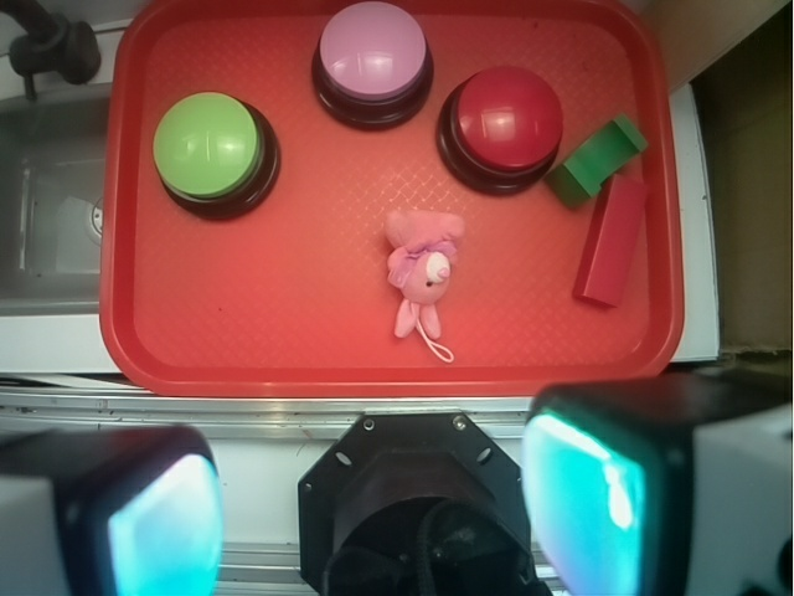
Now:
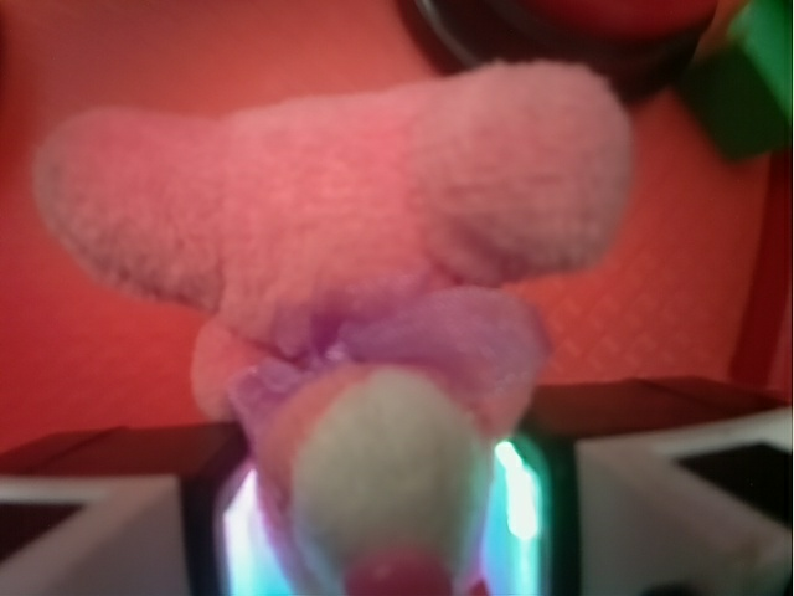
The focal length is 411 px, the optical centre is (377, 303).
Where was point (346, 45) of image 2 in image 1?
[416, 153]
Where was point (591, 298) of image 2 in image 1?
[511, 255]
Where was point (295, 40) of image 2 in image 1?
[396, 150]
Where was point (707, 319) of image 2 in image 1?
[564, 266]
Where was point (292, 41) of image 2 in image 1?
[394, 151]
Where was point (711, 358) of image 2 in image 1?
[566, 283]
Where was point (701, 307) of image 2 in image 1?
[561, 261]
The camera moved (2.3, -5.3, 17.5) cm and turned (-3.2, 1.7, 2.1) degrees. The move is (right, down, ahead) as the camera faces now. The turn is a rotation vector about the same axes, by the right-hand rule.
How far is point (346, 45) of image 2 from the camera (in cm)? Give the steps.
Same point in image 1: (416, 153)
Lens distortion: too large to triangulate
Depth ≈ 11.2 cm
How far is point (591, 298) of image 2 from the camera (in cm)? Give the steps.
Same point in image 1: (511, 255)
Lens distortion: small
Without the rotation = (511, 255) rotated by (3.2, -1.7, -2.1) degrees = (496, 227)
Disparity in x = 496 − 591 = -95 px
Pixels from centre = 496 − 377 = 119 px
Depth = (focal length × move right − pixels from centre × move ahead) ÷ disparity = (411 × 2.3 − 119 × 17.5) ÷ (-95) = (945.3 − 2082.5) ÷ (-95) = -1137.2 ÷ (-95) = 12.0 cm
